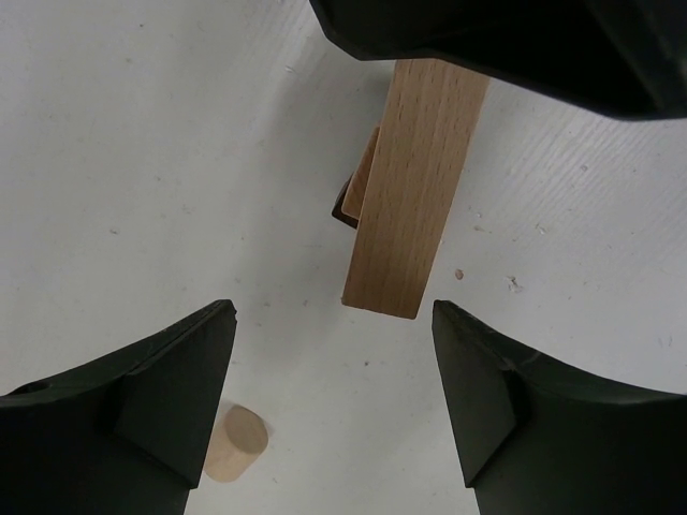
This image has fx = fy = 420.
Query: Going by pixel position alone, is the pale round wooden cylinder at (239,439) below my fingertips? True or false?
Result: True.
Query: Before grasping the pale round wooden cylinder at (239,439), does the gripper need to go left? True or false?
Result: True.
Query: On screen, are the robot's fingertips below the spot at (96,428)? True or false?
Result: False.
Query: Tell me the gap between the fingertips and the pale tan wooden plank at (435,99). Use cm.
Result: 7.7
